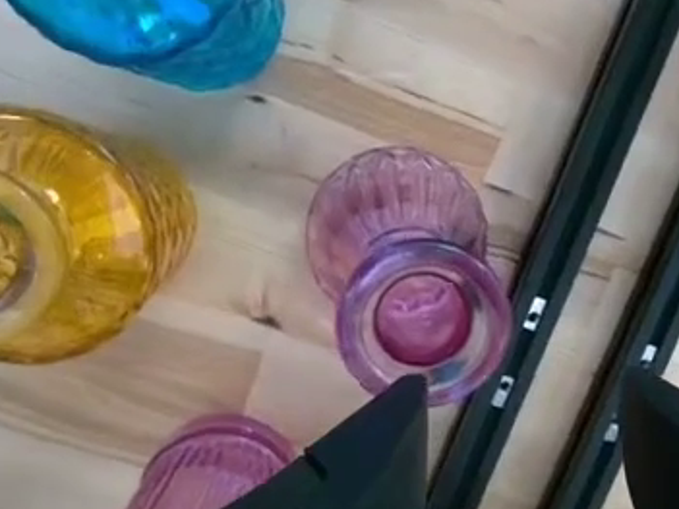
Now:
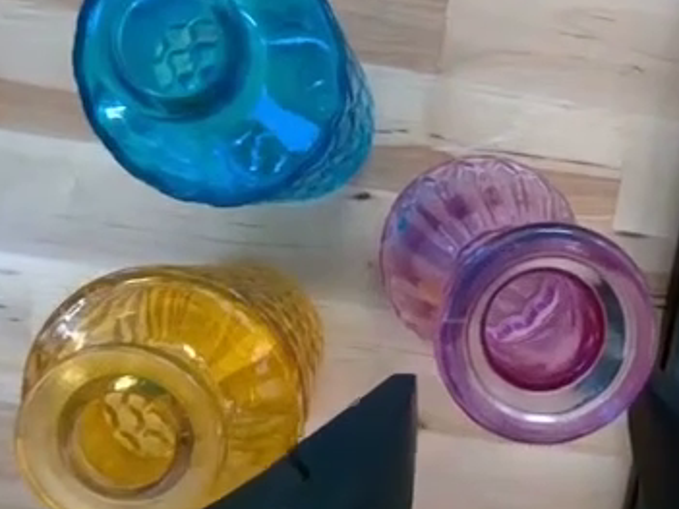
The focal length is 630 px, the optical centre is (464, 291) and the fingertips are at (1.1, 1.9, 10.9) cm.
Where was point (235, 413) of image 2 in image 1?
[82, 260]
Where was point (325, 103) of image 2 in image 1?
out of view
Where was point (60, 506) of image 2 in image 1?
out of view
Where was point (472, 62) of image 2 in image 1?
out of view
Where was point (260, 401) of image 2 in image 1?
[110, 256]
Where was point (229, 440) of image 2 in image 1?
[69, 282]
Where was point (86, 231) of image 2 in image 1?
out of view
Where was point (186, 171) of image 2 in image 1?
[68, 17]
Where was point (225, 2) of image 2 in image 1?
out of view
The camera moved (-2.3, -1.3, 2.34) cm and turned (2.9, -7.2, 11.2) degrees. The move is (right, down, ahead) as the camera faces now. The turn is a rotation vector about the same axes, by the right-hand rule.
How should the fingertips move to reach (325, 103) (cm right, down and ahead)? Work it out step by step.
In image 1: out of view, so can't triangulate
Depth ≈ 14.4 cm
Right of the camera = (x - centre x) * depth / focal length = (325 - 464) * 14.4 / 630 = -3.2 cm
Down from the camera = (y - centre y) * depth / focal length = (103 - 291) * 14.4 / 630 = -4.3 cm
Offset = (right, down, depth) - fingertips = (-3.2, -4.3, 14.4) - (1.1, 1.9, 10.9) = (-4.3, -6.2, 3.5) cm
Between the fingers? no
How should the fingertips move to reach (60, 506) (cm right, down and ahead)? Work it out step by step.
In image 1: out of view, so can't triangulate
Depth ≈ 14.3 cm
Right of the camera = (x - centre x) * depth / focal length = (60 - 464) * 14.3 / 630 = -9.2 cm
Down from the camera = (y - centre y) * depth / focal length = (506 - 291) * 14.3 / 630 = 4.9 cm
Offset = (right, down, depth) - fingertips = (-9.2, 4.9, 14.3) - (1.1, 1.9, 10.9) = (-10.3, 3.0, 3.4) cm
Between the fingers? no
